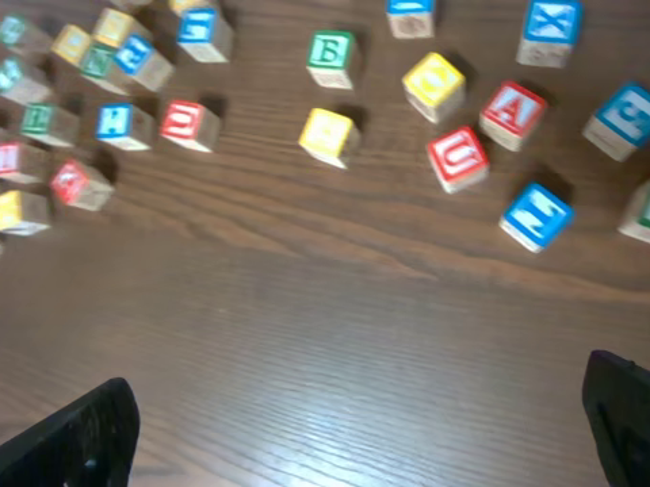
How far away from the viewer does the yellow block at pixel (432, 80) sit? 29.7 cm
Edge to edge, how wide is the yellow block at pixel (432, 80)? 3.1 cm
